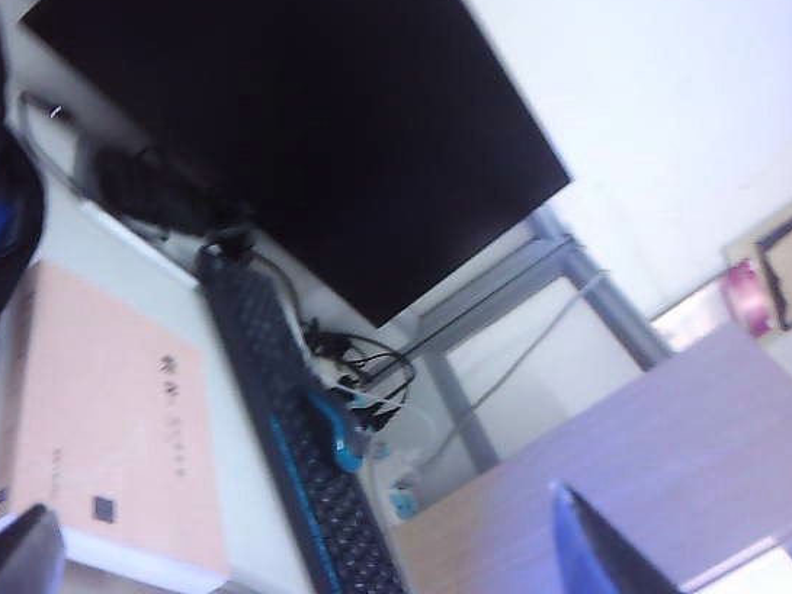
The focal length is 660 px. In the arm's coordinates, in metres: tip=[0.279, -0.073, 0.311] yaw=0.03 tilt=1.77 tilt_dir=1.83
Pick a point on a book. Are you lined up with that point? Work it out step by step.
Book: at (108, 442)
Where the gripper would land if lowered straight down: below the image
Error right in the image ≈ 0.020 m
Error up in the image ≈ 0.302 m
Image right, in the arm's axes = (cos(yaw), sin(yaw)) = (cos(0.03), sin(0.03)) = (1.000, 0.030)
Image up, in the arm's axes = (-sin(yaw), cos(yaw)) = (-0.030, 1.000)
Move = error right × image right + error up × image up = 0.020 × (1.000, 0.030) + 0.302 × (-0.030, 1.000) = (0.011, 0.303) m
Target = tip + move = (0.279, -0.073) + (0.011, 0.303) = (0.290, 0.230) m
Length of the move = √(0.011² + 0.303²) = 0.303 m
Lined up (within 0.02 m)? 0.303 ≥ 0.02, so no
